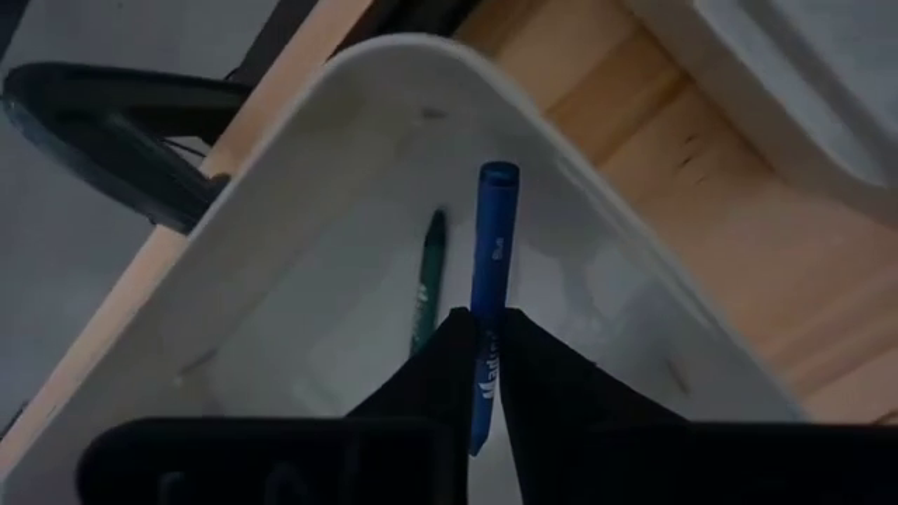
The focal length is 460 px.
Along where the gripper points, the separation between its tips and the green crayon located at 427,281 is 0.063 metres.
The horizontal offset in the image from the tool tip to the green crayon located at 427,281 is 0.020 metres left.
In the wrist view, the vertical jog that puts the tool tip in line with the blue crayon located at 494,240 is 0.027 metres up.
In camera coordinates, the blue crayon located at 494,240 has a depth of 0.092 metres.
